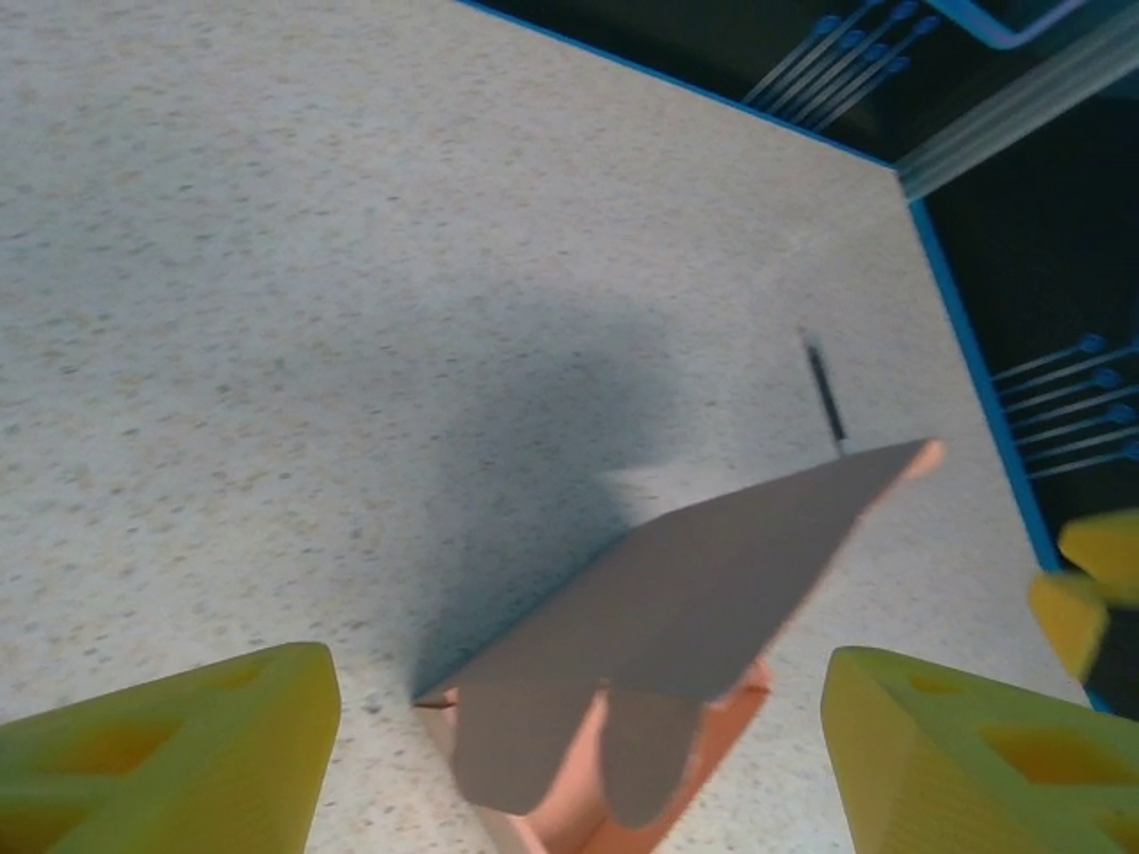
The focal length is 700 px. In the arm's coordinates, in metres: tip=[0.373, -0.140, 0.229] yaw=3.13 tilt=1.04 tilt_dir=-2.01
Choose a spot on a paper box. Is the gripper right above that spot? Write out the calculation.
Paper box: at (714, 586)
Where the gripper would land: (250, 715)
Gap right in the image ≈ 0.107 m
Gap up in the image ≈ 0.038 m
Image right, in the arm's axes = (cos(yaw), sin(yaw)) = (cos(3.13), sin(3.13)) = (-1.000, 0.012)
Image up, in the arm's axes = (-sin(yaw), cos(yaw)) = (-0.012, -1.000)
Move = gap right · image right + gap up · image up = 0.107 · (-1.000, 0.012) + 0.038 · (-0.012, -1.000) = (-0.107, -0.037) m
Goal = tip + move = (0.373, -0.140) + (-0.107, -0.037) = (0.266, -0.177) m
Length of the move = √((-0.107)² + (-0.037)²) = 0.113 m
Lined up (within 0.02 m)? 0.113 ≥ 0.02, so no
